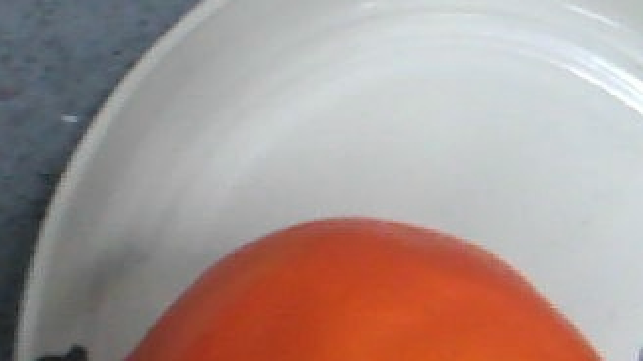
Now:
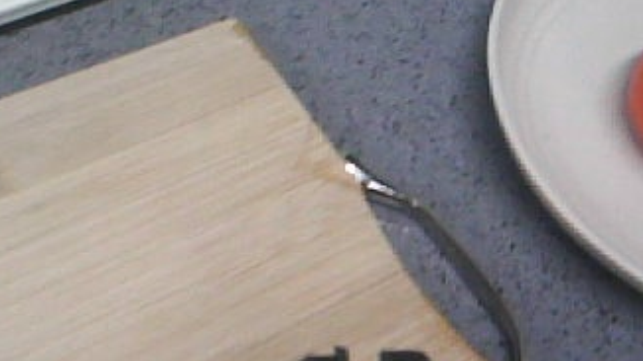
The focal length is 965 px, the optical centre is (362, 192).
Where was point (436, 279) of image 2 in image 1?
out of view
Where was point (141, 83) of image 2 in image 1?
out of view
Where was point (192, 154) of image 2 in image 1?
out of view
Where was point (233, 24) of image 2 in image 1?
out of view
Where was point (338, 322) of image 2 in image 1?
out of view
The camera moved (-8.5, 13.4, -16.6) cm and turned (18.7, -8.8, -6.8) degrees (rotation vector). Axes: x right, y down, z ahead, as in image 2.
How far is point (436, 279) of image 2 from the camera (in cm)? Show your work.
Same point in image 1: out of view, so can't triangulate
Estimated depth ≈ 31.1 cm
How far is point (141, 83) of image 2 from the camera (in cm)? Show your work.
Same point in image 1: out of view, so can't triangulate
Estimated depth ≈ 31.5 cm
